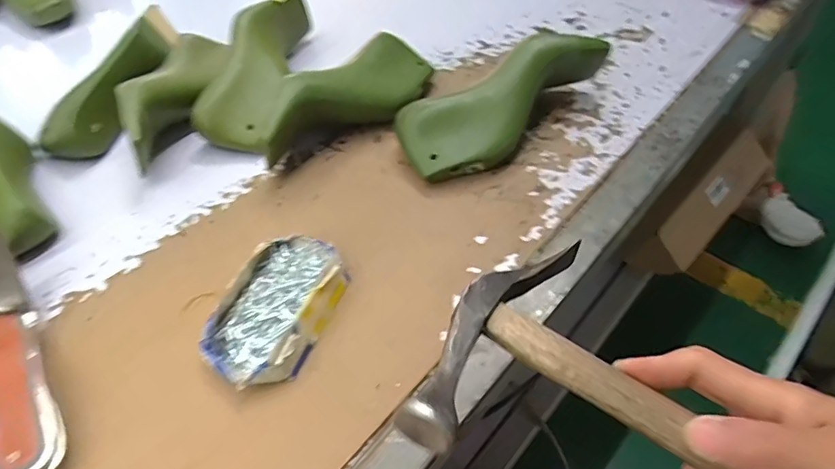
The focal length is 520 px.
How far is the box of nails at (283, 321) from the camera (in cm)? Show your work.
Edge pixels: (322, 240), (232, 384)
Physical size ≈ 13.9 cm
Apparent size = sqrt((322 - 232)^2 + (384 - 240)^2) = 170 px
Distance = focal length * physical size / apparent size = 520 * 13.9 / 170 = 42.5 cm
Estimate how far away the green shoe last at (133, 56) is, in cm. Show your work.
Edge pixels: (166, 35), (51, 156)
Physical size ≈ 19.6 cm
Apparent size = sqrt((166 - 51)^2 + (156 - 35)^2) = 167 px
Distance = focal length * physical size / apparent size = 520 * 19.6 / 167 = 61.0 cm
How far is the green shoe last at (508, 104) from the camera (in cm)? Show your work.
Edge pixels: (408, 159), (609, 47)
Physical size ≈ 23.1 cm
Apparent size = sqrt((609 - 408)^2 + (159 - 47)^2) = 230 px
Distance = focal length * physical size / apparent size = 520 * 23.1 / 230 = 52.2 cm
